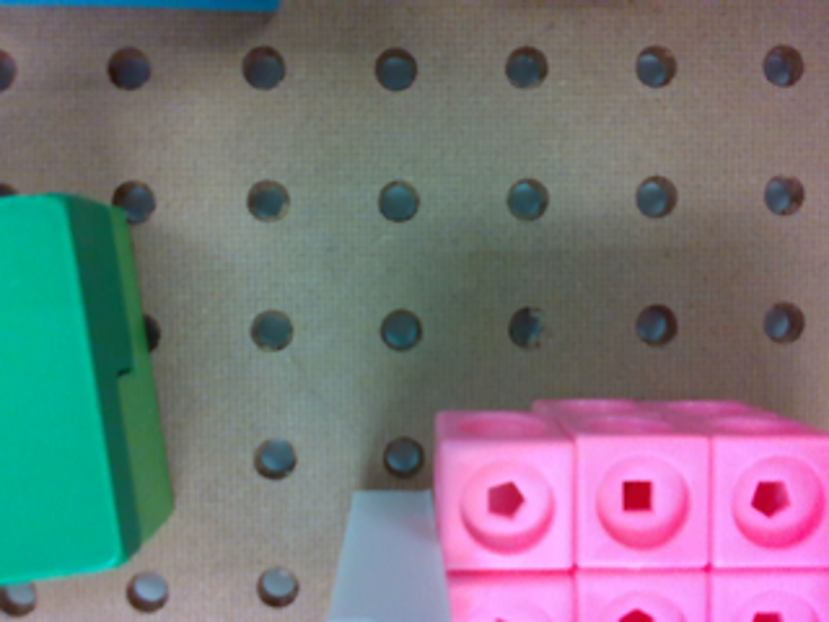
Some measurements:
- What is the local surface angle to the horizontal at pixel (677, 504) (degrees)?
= 5
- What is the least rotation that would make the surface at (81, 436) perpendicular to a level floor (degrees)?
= 89
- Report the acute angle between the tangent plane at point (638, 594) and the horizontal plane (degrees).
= 24
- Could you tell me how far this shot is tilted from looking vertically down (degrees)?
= 3
